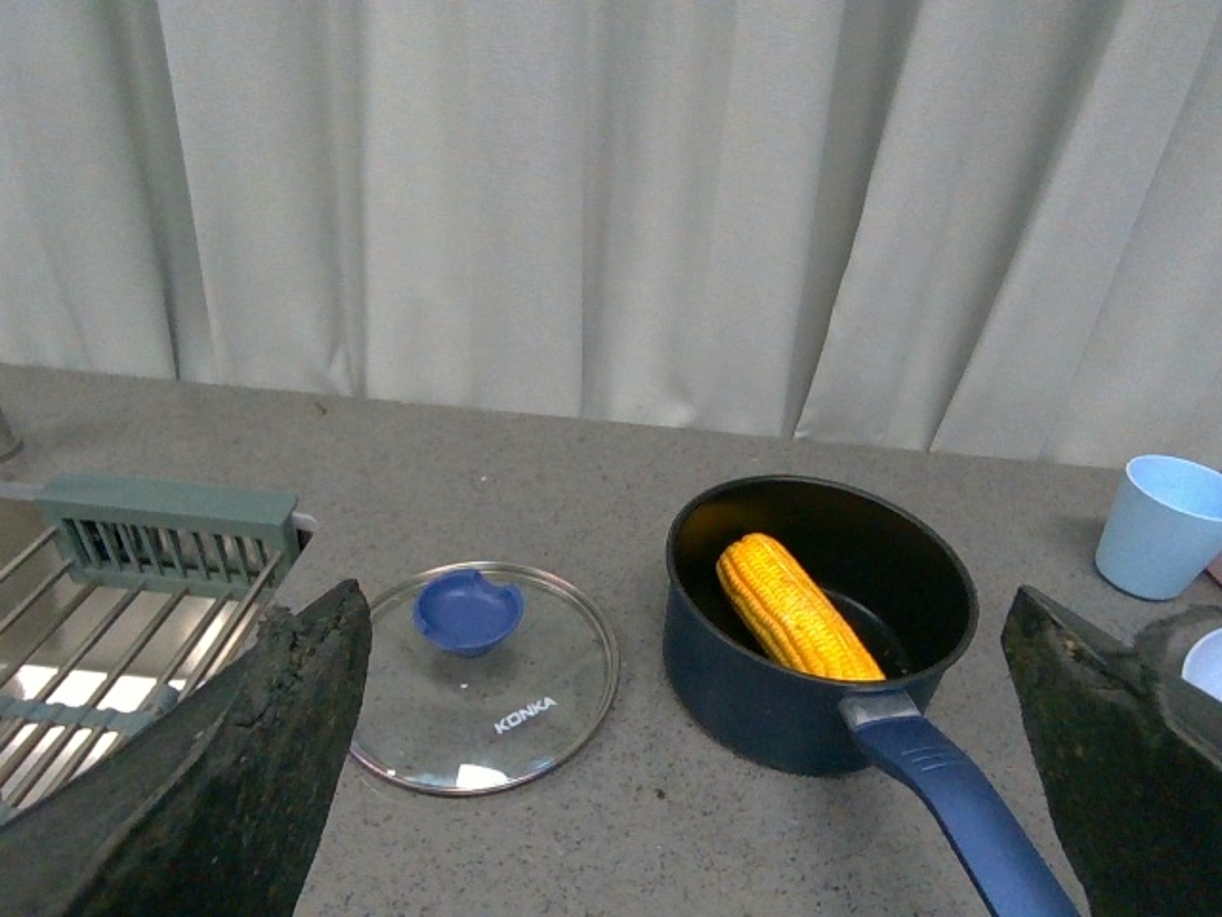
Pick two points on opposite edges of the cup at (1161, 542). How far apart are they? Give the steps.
Real size ≈ 10.4 cm
Edges: (1143, 596), (1189, 460)
Size in pixels = √((1189 - 1143)² + (596 - 460)²) = 144 px
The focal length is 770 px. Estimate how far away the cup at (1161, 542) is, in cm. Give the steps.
Depth = focal length · real size / size in pixels = 770 · 10.4 / 144 = 55.6 cm
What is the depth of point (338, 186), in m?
0.63
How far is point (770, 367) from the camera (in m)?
0.67
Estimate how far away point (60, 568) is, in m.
0.60
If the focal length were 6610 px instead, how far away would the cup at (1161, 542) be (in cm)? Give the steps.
Depth = focal length · real size / size in pixels = 6610 · 10.4 / 144 = 477.4 cm
